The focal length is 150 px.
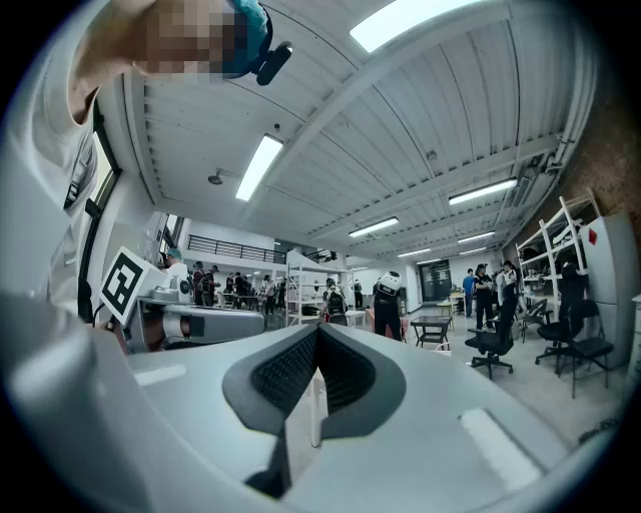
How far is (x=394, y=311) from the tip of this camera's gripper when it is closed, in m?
2.339

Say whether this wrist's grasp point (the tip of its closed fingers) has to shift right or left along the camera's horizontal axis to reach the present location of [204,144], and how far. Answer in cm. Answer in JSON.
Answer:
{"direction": "left", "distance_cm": 151.3}

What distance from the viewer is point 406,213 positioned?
3326mm

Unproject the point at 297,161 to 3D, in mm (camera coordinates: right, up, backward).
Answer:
(-312, 1264, -1946)

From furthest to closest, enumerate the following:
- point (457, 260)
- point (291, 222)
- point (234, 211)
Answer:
1. point (457, 260)
2. point (291, 222)
3. point (234, 211)

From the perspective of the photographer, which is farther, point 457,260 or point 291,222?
point 457,260

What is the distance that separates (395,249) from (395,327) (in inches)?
156.77

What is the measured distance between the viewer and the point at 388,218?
2.863m

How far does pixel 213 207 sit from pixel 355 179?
9.966 ft

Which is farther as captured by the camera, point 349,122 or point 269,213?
point 269,213

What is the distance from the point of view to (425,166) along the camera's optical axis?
1867 millimetres

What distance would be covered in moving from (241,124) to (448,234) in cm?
639.7

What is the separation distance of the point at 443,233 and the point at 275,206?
5422mm

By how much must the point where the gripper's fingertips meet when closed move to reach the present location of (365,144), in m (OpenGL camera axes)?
(0.574, 1.403, -1.540)

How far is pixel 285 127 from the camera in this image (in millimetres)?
1427

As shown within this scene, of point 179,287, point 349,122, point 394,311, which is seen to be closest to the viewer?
point 179,287

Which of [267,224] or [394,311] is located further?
[267,224]

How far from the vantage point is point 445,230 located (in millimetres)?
4199

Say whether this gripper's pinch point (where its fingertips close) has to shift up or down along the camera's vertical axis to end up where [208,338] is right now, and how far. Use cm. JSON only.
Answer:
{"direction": "down", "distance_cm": 2.6}

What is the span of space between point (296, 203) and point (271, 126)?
65.26 inches

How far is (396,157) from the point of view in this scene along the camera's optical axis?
1.795 meters

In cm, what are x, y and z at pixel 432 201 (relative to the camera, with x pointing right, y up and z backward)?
(241.2, 107.1, -275.4)

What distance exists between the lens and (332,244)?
4966mm

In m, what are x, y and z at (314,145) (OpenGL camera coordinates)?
(-0.065, 1.334, -1.688)

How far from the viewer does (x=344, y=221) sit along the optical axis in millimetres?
3520

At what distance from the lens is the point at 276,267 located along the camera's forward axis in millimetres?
5683

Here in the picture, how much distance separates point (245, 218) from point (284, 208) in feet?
2.911
